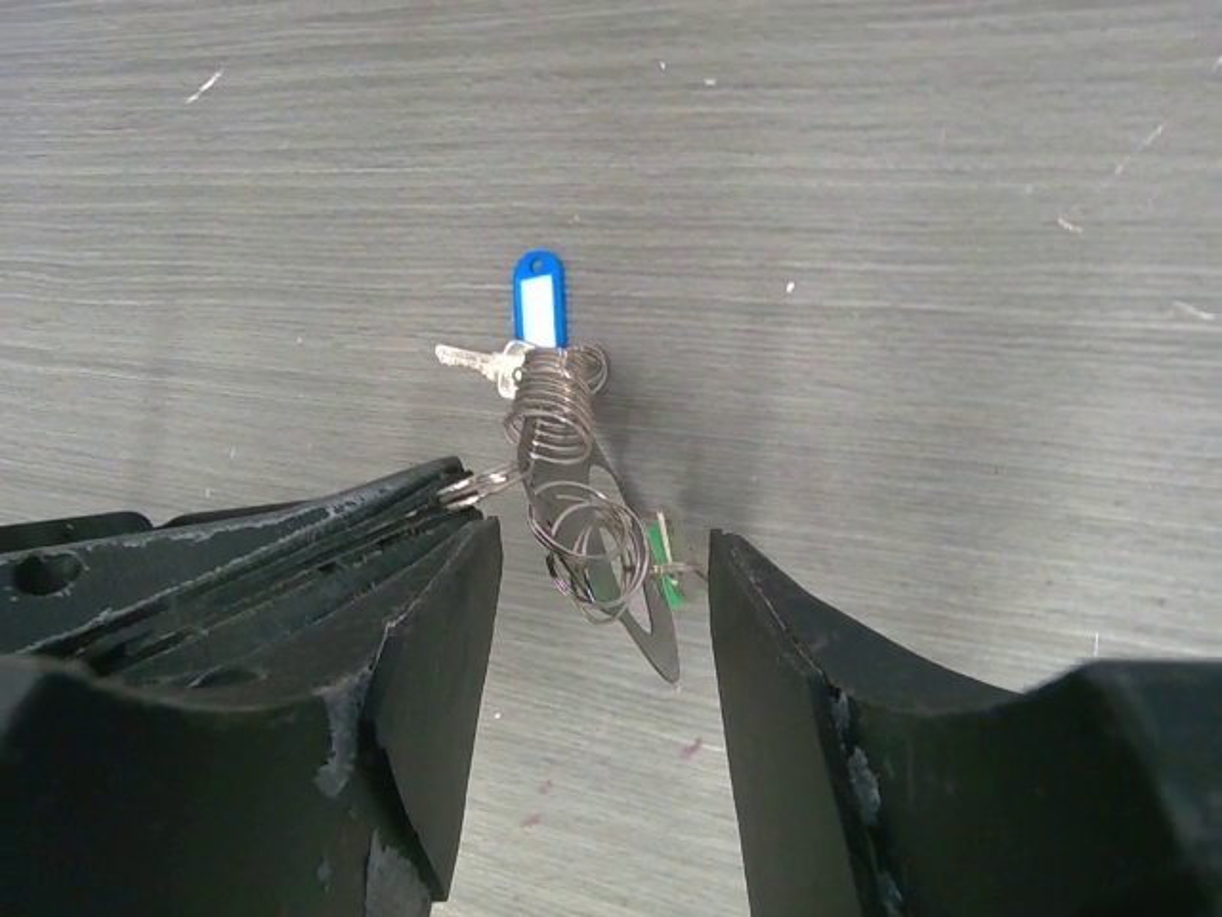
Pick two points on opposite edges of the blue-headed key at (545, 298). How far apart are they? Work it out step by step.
True size ≈ 2.3 cm
Edge pixels: (512, 298), (566, 298)
Size in the image = 566 - 512 = 54 px
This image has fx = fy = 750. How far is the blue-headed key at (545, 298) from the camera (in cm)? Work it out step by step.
Depth = focal length · true size / size in the image = 750 · 2.3 / 54 = 31.9 cm
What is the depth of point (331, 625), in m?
0.09
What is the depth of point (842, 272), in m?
0.27
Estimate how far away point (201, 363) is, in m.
0.35
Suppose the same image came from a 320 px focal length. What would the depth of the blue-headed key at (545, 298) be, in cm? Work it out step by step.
Depth = focal length · true size / size in the image = 320 · 2.3 / 54 = 13.6 cm
